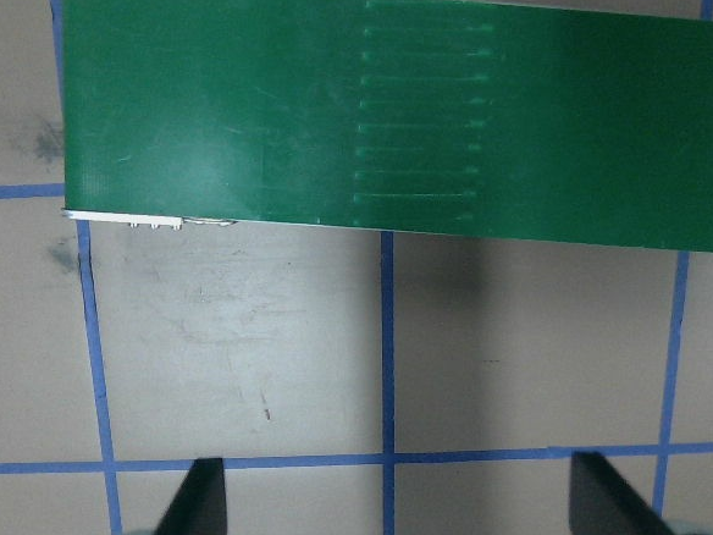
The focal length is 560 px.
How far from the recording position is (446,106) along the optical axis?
1.214ft

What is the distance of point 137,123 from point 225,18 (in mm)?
88

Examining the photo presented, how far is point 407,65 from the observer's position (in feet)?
1.196

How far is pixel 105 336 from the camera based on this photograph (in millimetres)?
464

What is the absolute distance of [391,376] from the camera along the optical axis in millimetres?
478

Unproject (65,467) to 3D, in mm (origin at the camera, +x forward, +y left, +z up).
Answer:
(486, 251, -172)

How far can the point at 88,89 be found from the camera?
35.8cm

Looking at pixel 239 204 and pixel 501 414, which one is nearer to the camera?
pixel 239 204

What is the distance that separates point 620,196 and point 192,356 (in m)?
0.349

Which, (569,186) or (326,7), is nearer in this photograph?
(326,7)

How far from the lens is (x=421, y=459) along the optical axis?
494 millimetres

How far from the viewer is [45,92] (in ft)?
1.394

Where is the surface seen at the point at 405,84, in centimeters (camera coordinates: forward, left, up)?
(36.7, -3.2, 11.9)

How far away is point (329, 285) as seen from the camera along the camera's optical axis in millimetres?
461

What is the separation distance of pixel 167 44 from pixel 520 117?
0.764ft

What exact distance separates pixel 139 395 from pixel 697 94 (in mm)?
476

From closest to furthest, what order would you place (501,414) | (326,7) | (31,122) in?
(326,7) → (31,122) → (501,414)

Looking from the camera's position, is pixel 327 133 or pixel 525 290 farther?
pixel 525 290

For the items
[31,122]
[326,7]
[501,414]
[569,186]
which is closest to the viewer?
[326,7]

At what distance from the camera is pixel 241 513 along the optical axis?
49.9cm

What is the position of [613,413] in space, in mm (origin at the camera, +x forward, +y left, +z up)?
(491, -222, -126)

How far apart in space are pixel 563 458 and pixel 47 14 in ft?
1.806

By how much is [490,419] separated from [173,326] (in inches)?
10.97
